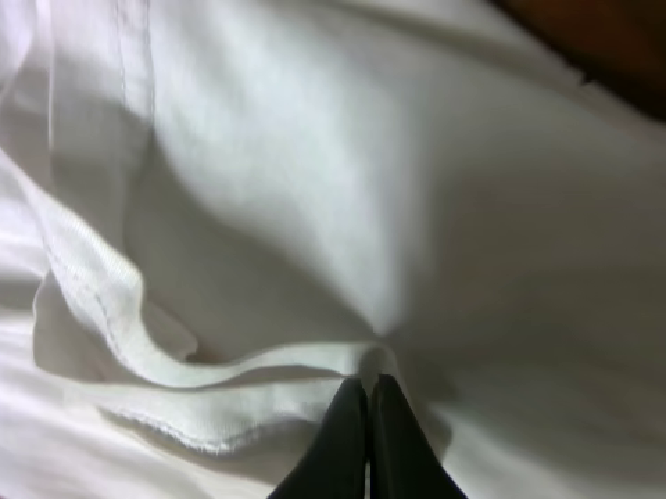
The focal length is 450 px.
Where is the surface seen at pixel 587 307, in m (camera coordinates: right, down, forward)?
(0.056, 0.013, 0.094)

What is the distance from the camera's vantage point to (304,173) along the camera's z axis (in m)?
0.10

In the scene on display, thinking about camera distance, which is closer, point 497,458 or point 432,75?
point 432,75

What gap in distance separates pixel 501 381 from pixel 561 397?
0.01 m

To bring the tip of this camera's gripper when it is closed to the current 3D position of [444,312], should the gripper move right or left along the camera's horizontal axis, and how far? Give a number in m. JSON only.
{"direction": "right", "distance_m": 0.018}

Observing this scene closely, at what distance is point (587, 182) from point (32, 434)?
0.18m

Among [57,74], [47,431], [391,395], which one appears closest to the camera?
[391,395]

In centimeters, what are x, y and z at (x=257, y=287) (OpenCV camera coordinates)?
(-1.8, 0.9, 11.3)

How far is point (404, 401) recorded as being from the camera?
0.263ft

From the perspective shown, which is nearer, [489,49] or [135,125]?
[489,49]

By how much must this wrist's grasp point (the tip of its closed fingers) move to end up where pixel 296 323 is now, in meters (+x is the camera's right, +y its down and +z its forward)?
(-0.016, -0.016, 0.017)

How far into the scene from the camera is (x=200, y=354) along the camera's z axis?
11.9 centimetres

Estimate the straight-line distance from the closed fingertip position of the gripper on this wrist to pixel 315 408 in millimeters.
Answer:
25

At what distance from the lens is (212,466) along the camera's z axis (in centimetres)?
13.0

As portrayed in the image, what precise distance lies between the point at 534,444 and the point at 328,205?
75mm

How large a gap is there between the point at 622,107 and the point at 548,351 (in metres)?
0.05

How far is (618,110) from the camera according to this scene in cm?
8.3

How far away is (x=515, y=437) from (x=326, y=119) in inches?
3.40

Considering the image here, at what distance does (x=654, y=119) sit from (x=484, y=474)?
0.09 meters

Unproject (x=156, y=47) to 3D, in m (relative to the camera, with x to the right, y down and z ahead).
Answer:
(-0.038, -0.043, 0.099)

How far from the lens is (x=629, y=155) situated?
0.275 ft

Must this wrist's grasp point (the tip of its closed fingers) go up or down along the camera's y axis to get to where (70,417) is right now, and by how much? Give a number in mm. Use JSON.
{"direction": "down", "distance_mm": 19}

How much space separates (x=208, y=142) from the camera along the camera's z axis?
0.10 meters

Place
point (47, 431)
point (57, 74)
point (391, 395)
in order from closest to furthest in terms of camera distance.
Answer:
point (391, 395), point (57, 74), point (47, 431)

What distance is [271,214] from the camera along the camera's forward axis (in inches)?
4.21

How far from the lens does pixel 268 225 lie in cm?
10.8
